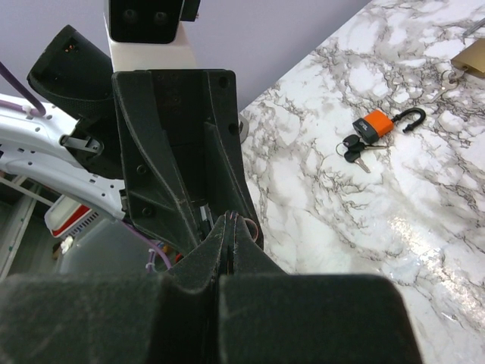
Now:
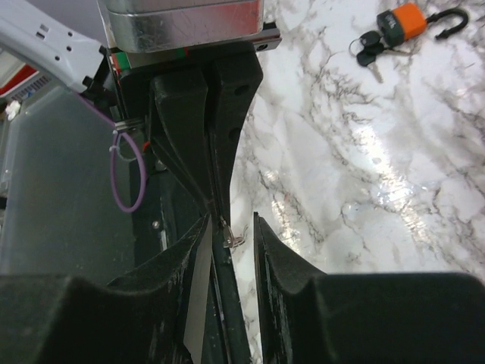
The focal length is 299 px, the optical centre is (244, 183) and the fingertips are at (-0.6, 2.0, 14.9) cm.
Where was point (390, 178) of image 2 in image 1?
[397, 253]
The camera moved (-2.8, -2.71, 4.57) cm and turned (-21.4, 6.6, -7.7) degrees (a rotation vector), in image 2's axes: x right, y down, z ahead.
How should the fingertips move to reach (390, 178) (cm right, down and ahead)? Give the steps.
Same point in image 1: (397, 253)
Lens distortion: small
Corrected for the turn = (397, 253) rotated by (21.4, -6.6, 7.7) degrees = (350, 156)
Disparity in x = 350 − 390 = -40 px
Pixels from centre = 350 − 244 = 106 px
Depth = (focal length × move right − pixels from centre × move ahead) ÷ disparity = (299 × (-2.8) − 106 × 4.57) ÷ (-40) = (-837.2 − 484.42) ÷ (-40) = -1321.62 ÷ (-40) = 33.0 cm
Right of the camera ≈ 16.3 cm
Down from the camera ≈ -0.6 cm
From the fingertips = (right, down, depth) − fingertips = (16.3, -0.6, 33.0) − (-0.6, 2.0, 14.9) = (16.9, -2.6, 18.1) cm
Between the fingers? no
